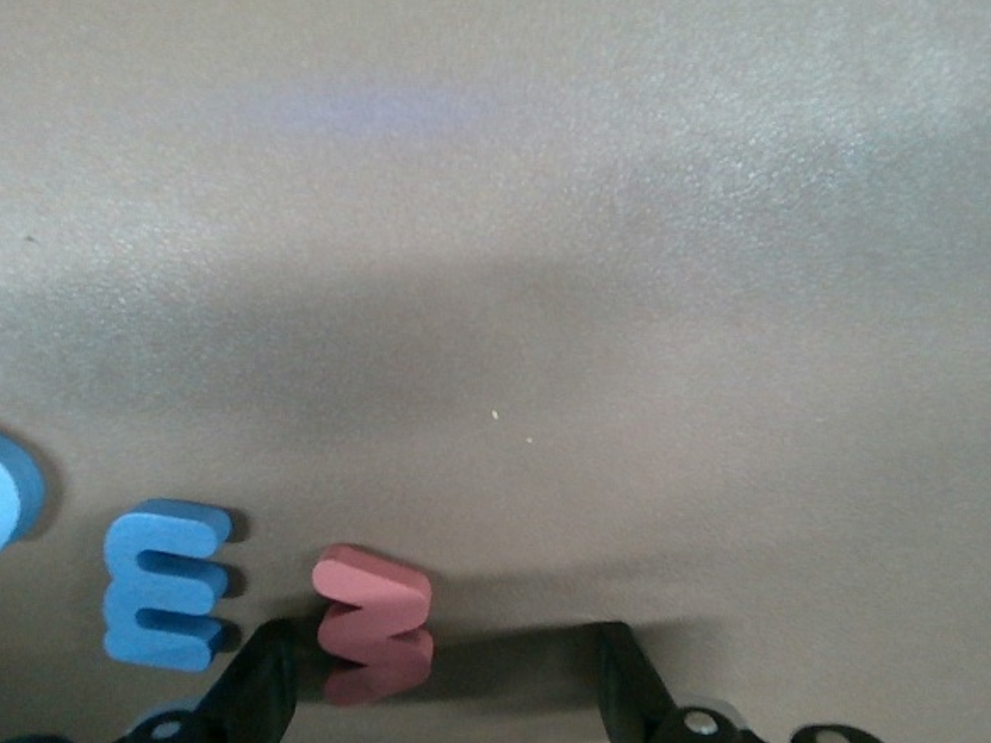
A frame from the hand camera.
(1) If x runs from the photo's left edge rightward, is the blue m-like letter at (x=162, y=580)'s x minus the red-pink zigzag letter at (x=374, y=625)'s x positive?
Solution: No.
(2) To give the blue m-like letter at (x=162, y=580) more sideways clearance from the red-pink zigzag letter at (x=374, y=625), which way should the blue m-like letter at (x=162, y=580) be slid in the image, left or right?
Solution: Left.
